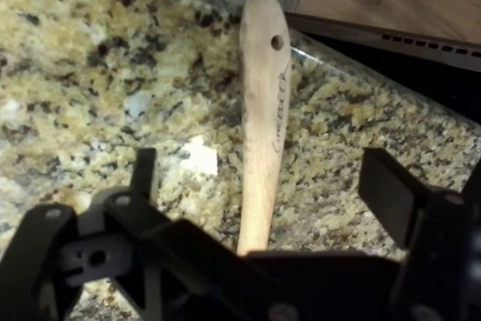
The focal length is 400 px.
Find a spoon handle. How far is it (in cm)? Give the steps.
Location: (262, 109)
Edge pixels: (242, 123), (287, 124)
Size in the image = √((287 - 242)² + (124 - 123)²) = 45 px
Actual size ≈ 2.0 cm
Depth = focal length × actual size / size in the image = 400 × 2.0 / 45 = 17.8 cm
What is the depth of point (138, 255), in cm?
10.0
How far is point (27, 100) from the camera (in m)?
0.155
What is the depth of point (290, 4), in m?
1.117
